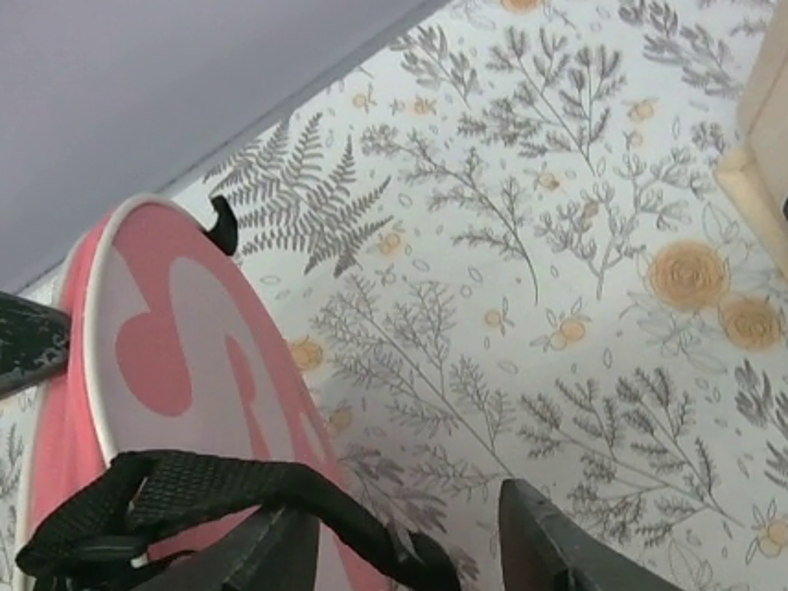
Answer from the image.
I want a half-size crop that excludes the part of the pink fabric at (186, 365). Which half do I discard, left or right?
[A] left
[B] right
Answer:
A
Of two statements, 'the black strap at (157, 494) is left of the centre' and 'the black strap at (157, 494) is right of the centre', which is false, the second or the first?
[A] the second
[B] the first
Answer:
A
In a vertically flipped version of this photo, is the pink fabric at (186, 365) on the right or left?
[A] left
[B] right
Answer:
A
